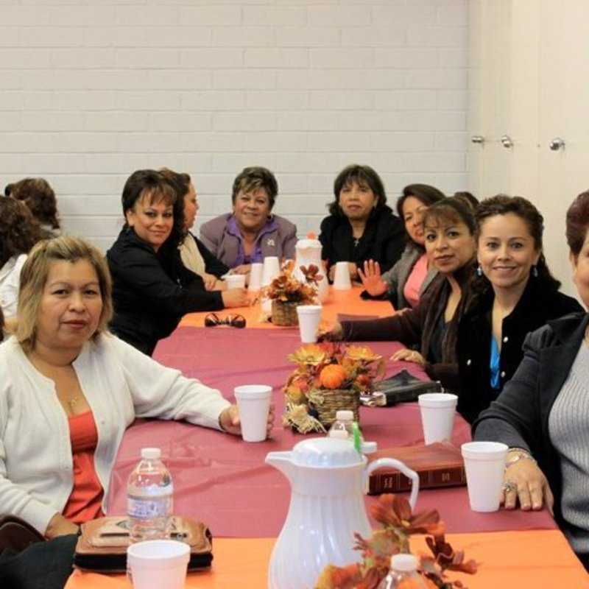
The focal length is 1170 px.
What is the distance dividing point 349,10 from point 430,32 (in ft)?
1.89

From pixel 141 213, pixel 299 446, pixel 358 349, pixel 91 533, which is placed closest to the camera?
pixel 299 446

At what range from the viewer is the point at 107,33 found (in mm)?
7996

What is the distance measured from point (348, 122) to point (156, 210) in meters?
2.91

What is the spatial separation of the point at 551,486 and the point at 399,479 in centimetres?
46

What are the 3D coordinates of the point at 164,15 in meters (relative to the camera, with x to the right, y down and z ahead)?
(-0.89, -1.90, 7.98)

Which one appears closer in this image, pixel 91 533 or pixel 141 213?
pixel 91 533

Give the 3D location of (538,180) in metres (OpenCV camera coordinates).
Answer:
(1.20, -0.56, 5.76)

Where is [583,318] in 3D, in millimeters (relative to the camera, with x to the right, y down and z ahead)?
(665, 55, 2693)

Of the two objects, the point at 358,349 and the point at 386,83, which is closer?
the point at 358,349

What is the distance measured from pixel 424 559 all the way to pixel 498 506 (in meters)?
0.96

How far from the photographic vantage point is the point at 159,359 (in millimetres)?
4082

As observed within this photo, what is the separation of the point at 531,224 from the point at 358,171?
3407 mm

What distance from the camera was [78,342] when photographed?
3111mm

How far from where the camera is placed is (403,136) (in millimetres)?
8102

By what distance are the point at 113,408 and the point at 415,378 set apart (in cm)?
91

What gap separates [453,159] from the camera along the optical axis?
8133 mm

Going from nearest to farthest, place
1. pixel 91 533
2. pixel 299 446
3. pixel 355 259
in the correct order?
pixel 299 446
pixel 91 533
pixel 355 259

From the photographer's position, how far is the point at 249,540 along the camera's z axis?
212cm

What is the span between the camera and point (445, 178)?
26.7ft

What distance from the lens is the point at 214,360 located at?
4.04 metres

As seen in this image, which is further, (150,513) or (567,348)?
(567,348)

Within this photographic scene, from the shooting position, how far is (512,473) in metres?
2.36
